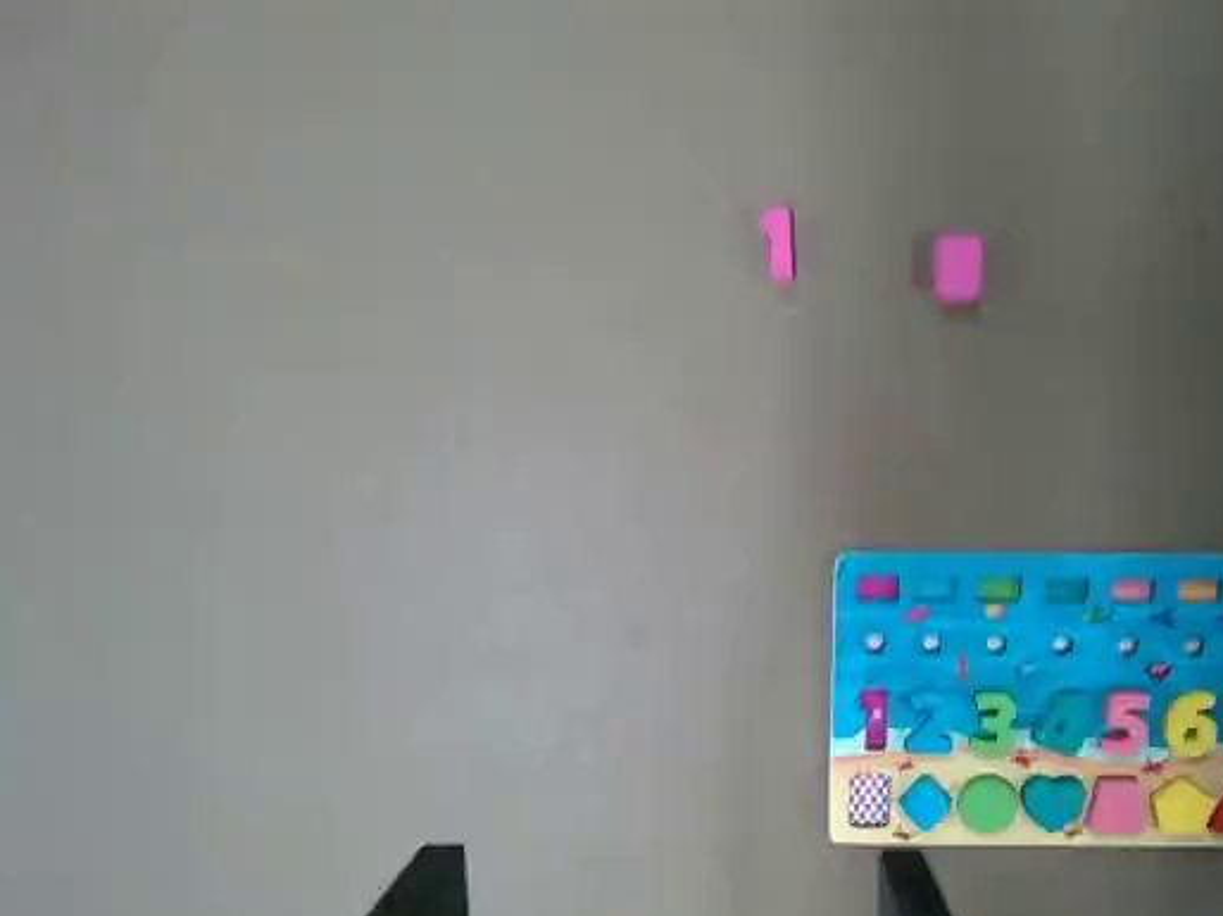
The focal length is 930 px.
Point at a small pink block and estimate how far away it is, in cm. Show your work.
Pixel: (955, 251)
Opposite edges: (957, 234), (957, 303)
Apparent size = 303 − 234 = 69 px
Real size ≈ 3.6 cm
Distance = focal length × real size / apparent size = 930 × 3.6 / 69 = 48.5 cm
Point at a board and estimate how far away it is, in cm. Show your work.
Pixel: (1031, 698)
Opposite edges: (1154, 844), (1156, 554)
Apparent size = √((1156 − 1154)² + (844 − 554)²) = 290 px
Real size ≈ 17.8 cm
Distance = focal length × real size / apparent size = 930 × 17.8 / 290 = 57.1 cm
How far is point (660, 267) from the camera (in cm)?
51.0
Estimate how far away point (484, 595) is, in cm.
54.1
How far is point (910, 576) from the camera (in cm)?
53.4
